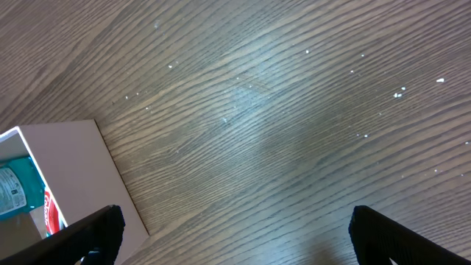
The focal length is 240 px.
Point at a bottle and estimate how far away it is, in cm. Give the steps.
Pixel: (22, 185)
Edge pixels: (22, 157), (22, 211)
Apparent size = 211 − 157 = 54 px
Actual size ≈ 7.5 cm
Distance = focal length × actual size ÷ apparent size = 240 × 7.5 ÷ 54 = 33.3 cm
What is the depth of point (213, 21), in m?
0.289
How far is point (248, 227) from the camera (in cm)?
31.1
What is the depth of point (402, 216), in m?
0.272
